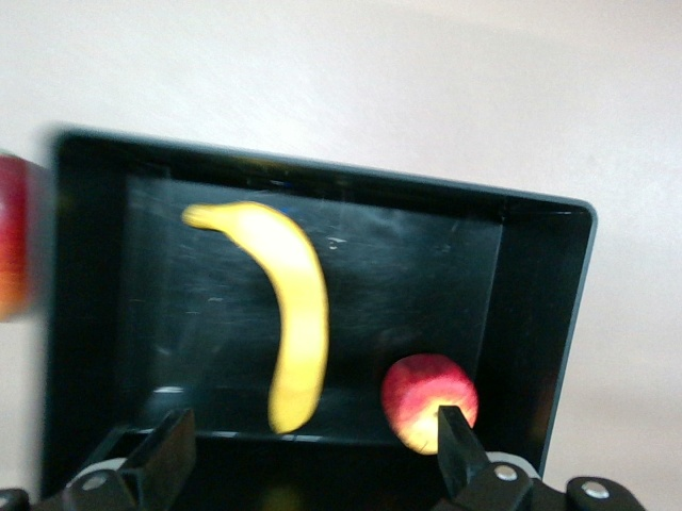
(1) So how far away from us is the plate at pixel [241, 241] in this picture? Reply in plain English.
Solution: I don't see the plate anywhere in the frame.
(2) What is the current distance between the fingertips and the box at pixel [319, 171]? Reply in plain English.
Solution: Approximately 143 mm.
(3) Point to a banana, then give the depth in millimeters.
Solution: [293, 309], 304 mm
